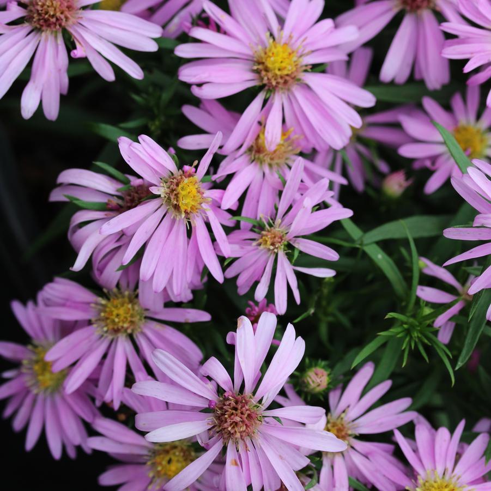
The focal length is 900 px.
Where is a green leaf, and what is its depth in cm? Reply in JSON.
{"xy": [414, 268], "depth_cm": 15.1}
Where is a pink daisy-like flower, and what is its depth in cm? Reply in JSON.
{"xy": [115, 334], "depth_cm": 15.9}
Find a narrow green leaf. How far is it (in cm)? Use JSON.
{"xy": [412, 225], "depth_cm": 16.5}
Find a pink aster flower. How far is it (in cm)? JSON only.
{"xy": [239, 413], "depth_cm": 14.2}
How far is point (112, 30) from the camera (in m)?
0.153
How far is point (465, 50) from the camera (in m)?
0.156
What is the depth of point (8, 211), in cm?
20.2
